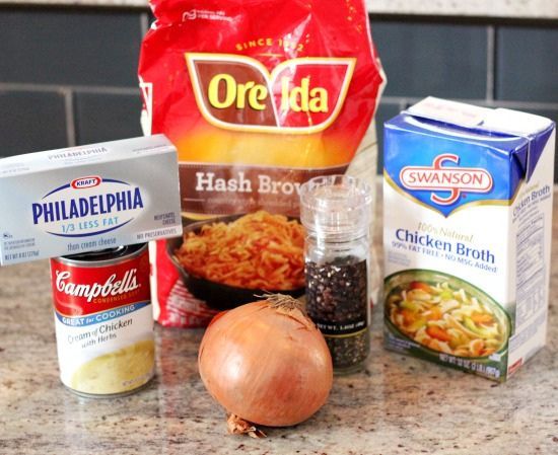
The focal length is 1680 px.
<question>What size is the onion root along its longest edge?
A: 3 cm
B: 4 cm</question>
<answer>A</answer>
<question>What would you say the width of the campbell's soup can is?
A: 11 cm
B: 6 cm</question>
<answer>B</answer>
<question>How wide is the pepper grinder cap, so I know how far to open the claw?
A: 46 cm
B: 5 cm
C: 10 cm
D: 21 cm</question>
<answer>B</answer>
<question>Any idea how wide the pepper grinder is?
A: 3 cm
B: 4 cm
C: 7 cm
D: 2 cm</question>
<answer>B</answer>
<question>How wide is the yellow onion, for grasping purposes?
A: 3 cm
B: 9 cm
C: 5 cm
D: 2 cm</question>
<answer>B</answer>
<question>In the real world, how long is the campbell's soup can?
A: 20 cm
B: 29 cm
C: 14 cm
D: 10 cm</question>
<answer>D</answer>
